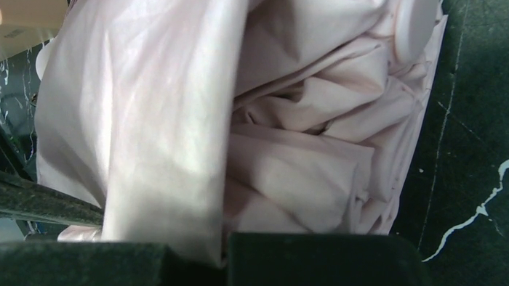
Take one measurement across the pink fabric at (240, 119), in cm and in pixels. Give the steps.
True span ≈ 12.5 cm
Endpoints: (35, 119), (422, 119)
Span in pixels = 422 - 35 = 387 px
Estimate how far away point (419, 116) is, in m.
0.10
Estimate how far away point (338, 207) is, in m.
0.07
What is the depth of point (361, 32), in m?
0.08
